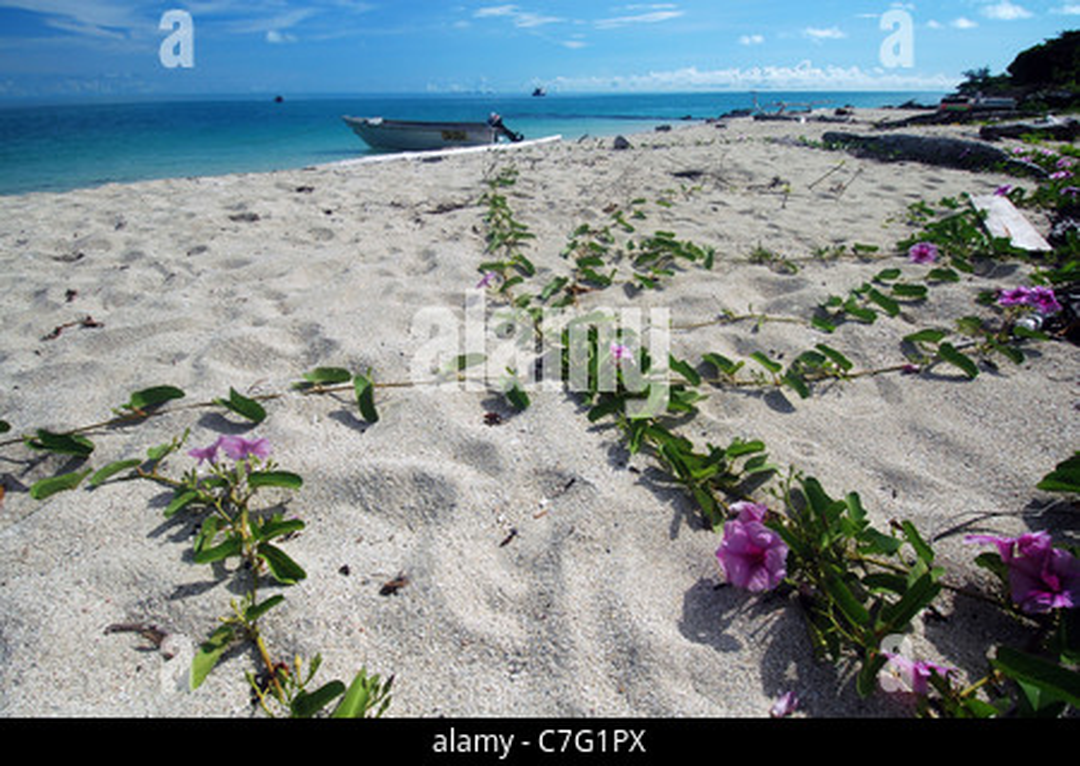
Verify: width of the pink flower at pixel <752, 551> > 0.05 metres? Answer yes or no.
yes
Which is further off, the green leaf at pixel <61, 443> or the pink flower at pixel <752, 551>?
the green leaf
